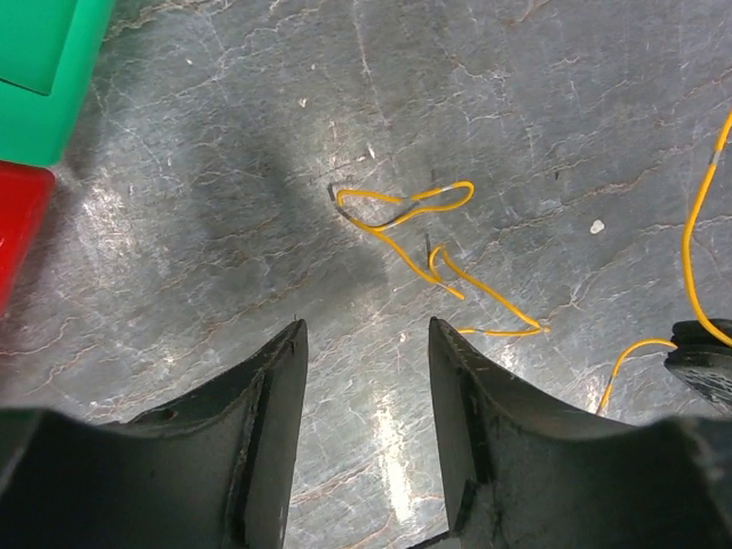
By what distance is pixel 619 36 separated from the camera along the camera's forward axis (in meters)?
0.167

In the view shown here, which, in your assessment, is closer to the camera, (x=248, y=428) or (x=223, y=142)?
(x=248, y=428)

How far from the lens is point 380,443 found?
198mm

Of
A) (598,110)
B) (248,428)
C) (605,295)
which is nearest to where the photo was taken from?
(248,428)

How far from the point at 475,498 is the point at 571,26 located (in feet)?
0.524

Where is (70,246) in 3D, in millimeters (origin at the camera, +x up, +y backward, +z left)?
(9, -133, 90)

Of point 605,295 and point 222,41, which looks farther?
point 605,295

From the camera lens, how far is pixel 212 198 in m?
0.141

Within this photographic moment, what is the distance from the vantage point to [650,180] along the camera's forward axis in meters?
0.195

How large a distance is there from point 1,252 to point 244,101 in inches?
2.90

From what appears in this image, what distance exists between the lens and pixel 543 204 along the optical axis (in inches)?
7.15

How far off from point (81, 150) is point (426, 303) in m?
0.126

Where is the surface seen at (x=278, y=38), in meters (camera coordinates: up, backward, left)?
(0.070, -0.132, 0.028)

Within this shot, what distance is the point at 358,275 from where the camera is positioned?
0.166m

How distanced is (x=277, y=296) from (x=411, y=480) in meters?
0.117

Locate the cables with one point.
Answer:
[426, 209]

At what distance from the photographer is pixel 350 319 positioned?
0.171 metres

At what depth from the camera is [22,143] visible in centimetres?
9.0
